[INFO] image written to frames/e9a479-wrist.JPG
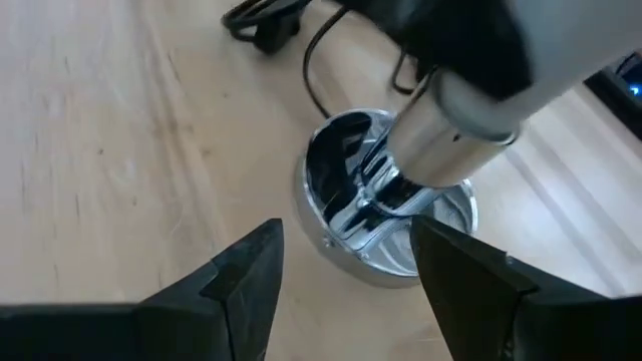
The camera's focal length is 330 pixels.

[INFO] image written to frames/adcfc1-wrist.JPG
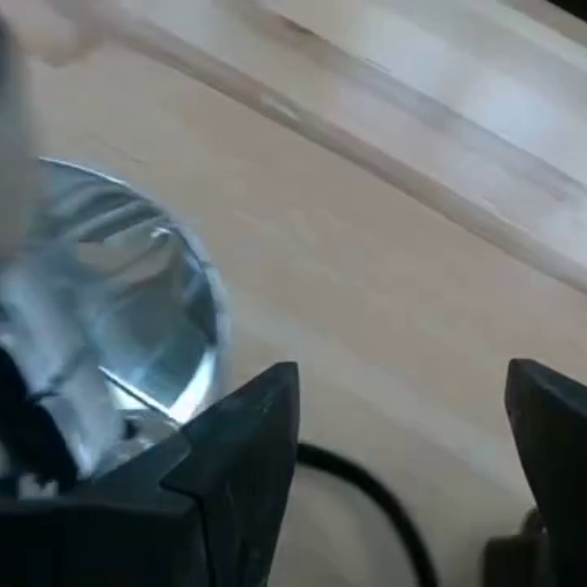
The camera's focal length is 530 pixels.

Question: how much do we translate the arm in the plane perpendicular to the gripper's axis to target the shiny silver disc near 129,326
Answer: About 2.7 in to the left and 0.1 in up.

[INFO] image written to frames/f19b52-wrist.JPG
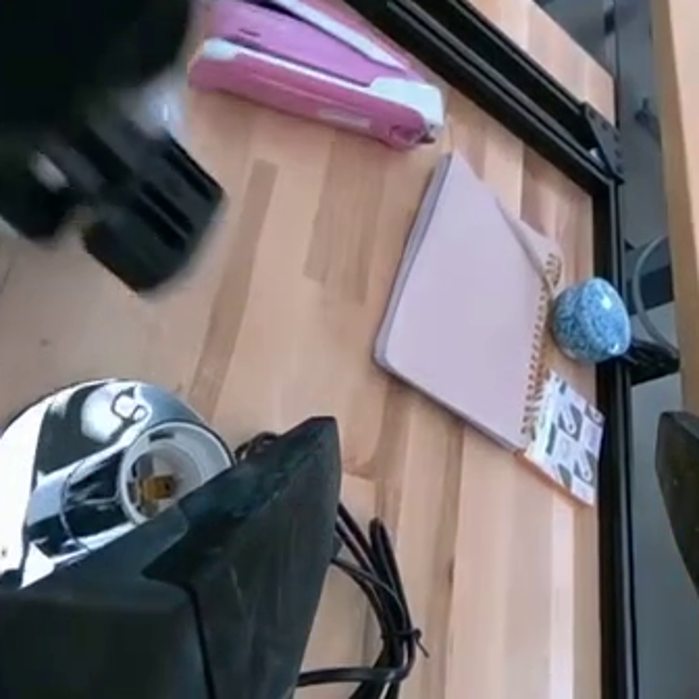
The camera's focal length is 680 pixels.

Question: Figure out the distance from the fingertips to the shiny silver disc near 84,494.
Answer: Close to 8.7 in.

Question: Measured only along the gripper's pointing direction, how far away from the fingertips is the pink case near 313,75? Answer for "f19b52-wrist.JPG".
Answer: 12.3 in in the pointing direction.

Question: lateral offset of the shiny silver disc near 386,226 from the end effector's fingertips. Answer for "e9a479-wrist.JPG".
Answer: 0.8 in to the right, roughly.

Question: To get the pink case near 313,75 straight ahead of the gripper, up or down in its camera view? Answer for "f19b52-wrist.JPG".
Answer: Should be up.

